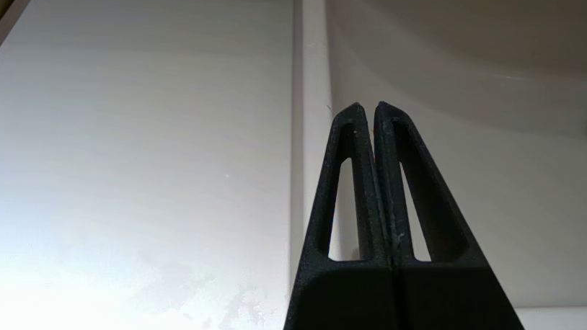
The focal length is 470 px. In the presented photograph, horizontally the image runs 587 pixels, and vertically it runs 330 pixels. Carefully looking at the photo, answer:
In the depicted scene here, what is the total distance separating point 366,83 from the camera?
0.367 meters

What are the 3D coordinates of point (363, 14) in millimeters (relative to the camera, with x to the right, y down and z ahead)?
(63, -136, 410)

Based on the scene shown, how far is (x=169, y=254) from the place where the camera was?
266 mm

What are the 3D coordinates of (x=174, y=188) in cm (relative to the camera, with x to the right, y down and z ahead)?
(-7.2, 1.4, 29.4)

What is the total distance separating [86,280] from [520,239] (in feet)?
0.946

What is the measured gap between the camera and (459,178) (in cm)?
36.6

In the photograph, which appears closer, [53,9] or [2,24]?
[53,9]

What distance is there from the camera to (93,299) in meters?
0.251

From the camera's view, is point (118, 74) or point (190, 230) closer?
point (190, 230)

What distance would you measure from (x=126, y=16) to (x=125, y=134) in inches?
5.18

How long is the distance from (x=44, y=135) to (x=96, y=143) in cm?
3.6

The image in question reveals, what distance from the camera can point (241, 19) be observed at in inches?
15.59

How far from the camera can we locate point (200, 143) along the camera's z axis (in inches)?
12.41

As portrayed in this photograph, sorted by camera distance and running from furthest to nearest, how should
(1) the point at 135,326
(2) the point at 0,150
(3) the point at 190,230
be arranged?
(2) the point at 0,150
(3) the point at 190,230
(1) the point at 135,326

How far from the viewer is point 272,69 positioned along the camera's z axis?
35.8cm

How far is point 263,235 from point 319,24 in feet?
0.438

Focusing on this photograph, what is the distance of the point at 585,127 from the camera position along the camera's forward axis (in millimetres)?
410

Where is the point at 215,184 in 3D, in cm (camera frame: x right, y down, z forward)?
(-4.8, 1.2, 29.5)

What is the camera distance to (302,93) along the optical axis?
25.3cm

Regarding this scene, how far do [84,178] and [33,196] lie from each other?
2.9cm

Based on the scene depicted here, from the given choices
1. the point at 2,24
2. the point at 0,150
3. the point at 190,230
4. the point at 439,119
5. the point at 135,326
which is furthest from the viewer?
the point at 2,24

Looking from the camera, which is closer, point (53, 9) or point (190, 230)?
point (190, 230)

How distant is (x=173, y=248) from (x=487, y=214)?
22.9cm
